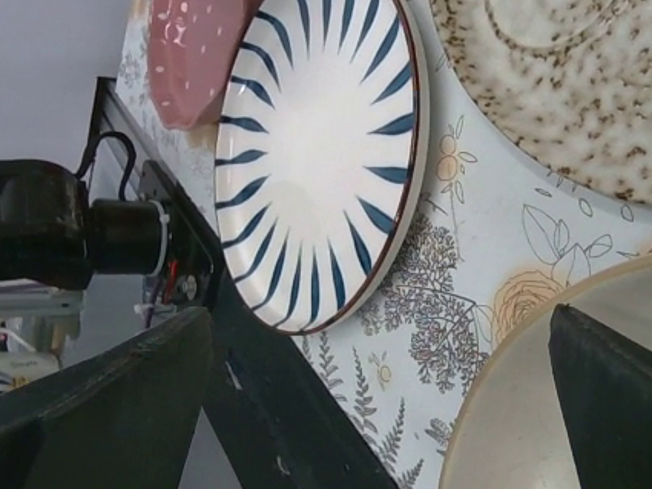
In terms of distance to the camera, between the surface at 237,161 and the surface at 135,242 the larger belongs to the surface at 135,242.
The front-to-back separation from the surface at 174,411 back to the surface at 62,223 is 12.5 in.
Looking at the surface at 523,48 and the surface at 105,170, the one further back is the surface at 105,170.
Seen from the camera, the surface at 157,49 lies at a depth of 20.9 in.
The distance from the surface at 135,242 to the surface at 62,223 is 2.5 in.
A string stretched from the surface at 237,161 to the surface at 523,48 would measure 9.1 in.
